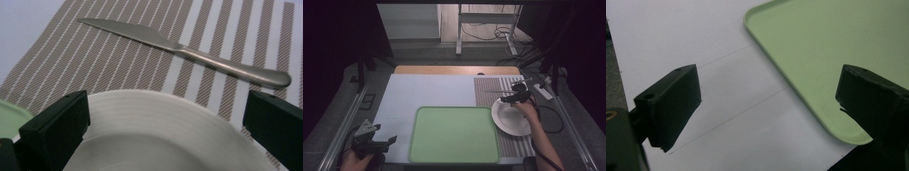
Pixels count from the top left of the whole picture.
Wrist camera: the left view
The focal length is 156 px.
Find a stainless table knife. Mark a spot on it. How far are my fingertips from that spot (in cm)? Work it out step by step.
Where the fingertips would meet: at (163, 97), depth ≈ 11.2 cm
Stainless table knife: at (186, 48), depth ≈ 15.9 cm
Forward = object depth − fingertip depth = 15.9 − 11.2 = 4.7 cm
Right of the fingertips ≈ 2.7 cm
Down from the fingertips ≈ -4.6 cm
Total distance = √(forward² + right² + down²) = √(4.7² + 2.7² + (-4.6)²) = 7.1 cm
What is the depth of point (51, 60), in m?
0.162
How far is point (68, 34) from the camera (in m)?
0.173
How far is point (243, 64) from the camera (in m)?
0.151
